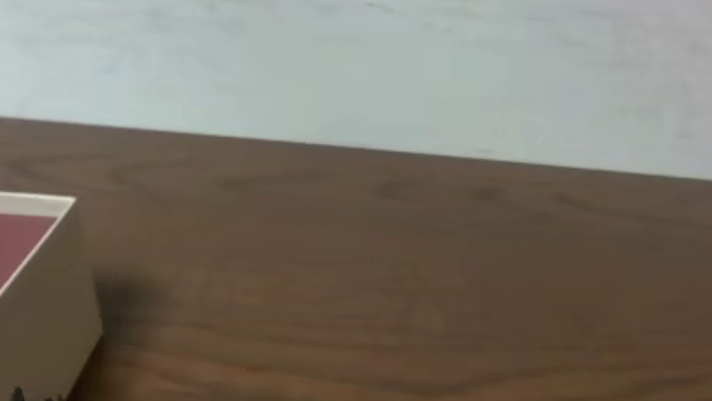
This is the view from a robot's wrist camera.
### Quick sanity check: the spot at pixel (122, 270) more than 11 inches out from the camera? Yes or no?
yes

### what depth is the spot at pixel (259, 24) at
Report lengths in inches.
about 23 inches

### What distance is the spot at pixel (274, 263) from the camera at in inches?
about 17 inches

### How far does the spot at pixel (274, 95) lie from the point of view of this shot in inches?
about 24 inches

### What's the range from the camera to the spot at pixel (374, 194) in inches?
about 21 inches

